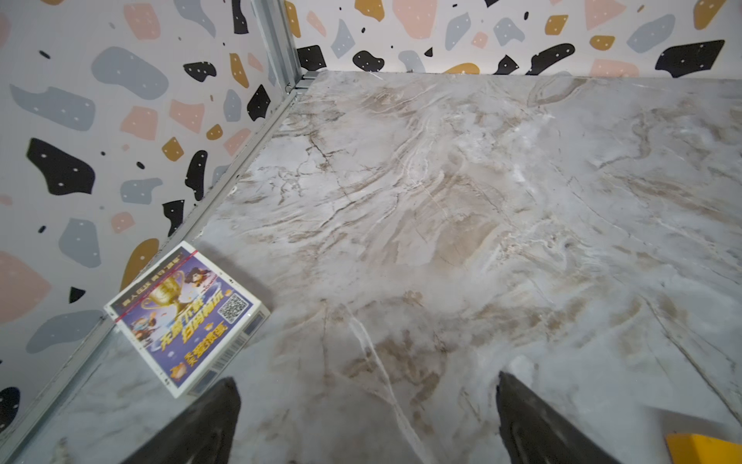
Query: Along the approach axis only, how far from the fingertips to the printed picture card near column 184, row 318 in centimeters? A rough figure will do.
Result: 6 centimeters.
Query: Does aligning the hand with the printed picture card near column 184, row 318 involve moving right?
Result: No.
